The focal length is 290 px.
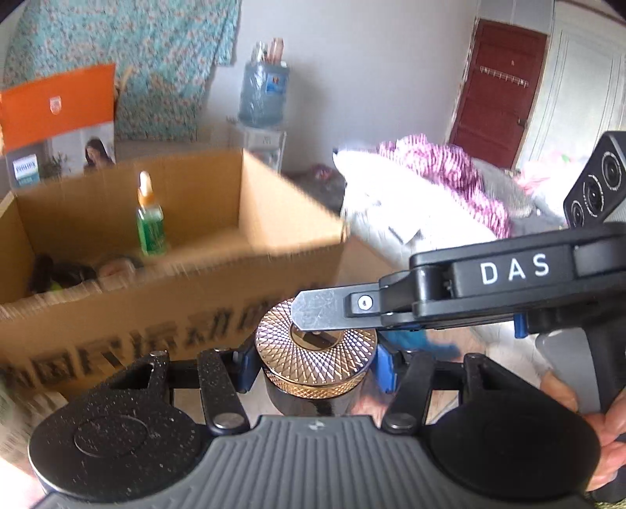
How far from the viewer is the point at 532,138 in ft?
6.362

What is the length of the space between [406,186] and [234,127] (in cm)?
139.1

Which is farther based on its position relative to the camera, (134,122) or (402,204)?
(134,122)

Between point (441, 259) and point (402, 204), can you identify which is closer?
point (441, 259)

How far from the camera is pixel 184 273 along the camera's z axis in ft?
0.509

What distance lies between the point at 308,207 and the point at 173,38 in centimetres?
164.5

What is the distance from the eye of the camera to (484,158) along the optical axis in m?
2.428

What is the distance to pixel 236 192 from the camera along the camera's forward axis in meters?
0.383

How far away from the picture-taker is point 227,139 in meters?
1.661

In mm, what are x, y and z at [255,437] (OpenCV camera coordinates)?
(-13, 37, 55)

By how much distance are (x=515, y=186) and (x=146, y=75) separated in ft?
5.970

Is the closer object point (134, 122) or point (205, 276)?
point (205, 276)

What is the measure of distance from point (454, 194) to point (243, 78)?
1484mm

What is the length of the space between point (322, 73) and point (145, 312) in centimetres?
204.9

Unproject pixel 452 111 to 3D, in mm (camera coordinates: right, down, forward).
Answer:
(1470, -1661, 2536)

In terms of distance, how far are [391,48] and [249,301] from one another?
2448 millimetres

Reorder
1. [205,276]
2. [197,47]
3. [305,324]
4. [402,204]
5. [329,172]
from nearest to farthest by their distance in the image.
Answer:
[305,324], [205,276], [402,204], [197,47], [329,172]

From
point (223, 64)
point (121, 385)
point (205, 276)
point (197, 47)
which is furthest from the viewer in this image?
point (223, 64)

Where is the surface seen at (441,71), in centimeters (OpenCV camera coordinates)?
(121.9, -188.4, 214.0)

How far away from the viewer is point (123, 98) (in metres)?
1.138

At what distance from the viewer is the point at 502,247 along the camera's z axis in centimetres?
7.3

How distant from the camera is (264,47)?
1.278 m

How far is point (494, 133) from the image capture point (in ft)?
7.390
